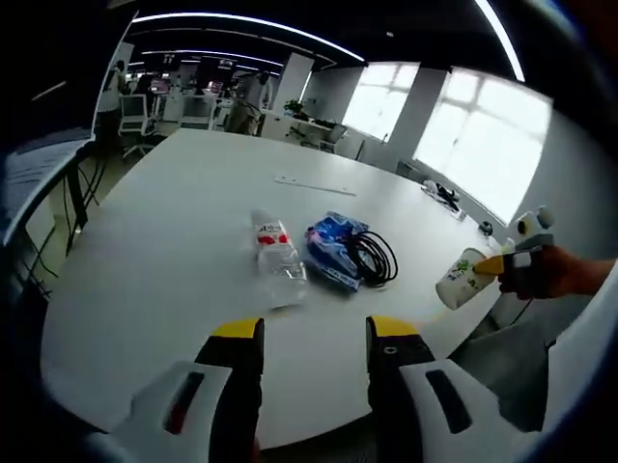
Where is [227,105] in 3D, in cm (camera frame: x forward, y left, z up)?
(252.6, 136.3, 192.6)

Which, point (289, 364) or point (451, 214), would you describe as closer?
point (289, 364)

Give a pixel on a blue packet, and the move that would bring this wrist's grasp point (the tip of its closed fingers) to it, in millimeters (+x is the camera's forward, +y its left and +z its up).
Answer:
(334,249), offset (204, -34, 18)

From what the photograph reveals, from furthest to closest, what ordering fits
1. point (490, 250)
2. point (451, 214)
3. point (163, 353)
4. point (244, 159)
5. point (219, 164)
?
point (451, 214) > point (490, 250) > point (244, 159) > point (219, 164) > point (163, 353)

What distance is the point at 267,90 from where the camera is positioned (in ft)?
7.491

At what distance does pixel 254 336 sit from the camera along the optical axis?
8.6cm

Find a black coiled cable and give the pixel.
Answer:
[375, 256]

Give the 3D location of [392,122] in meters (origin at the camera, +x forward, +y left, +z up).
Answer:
(3.126, -1.395, 1.922)

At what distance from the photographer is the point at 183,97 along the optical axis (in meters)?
1.714

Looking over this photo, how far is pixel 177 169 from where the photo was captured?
45.0 cm

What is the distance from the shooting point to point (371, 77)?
137.84 inches

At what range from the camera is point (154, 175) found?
0.390 meters

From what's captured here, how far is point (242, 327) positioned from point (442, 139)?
10.228 ft

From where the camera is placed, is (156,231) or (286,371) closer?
(286,371)

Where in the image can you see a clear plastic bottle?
(275,253)

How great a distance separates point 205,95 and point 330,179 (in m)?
2.270

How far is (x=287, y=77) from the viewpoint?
4.565m

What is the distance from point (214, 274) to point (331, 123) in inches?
145.00

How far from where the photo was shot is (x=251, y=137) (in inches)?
38.31

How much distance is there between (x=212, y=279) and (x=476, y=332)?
53.3 cm
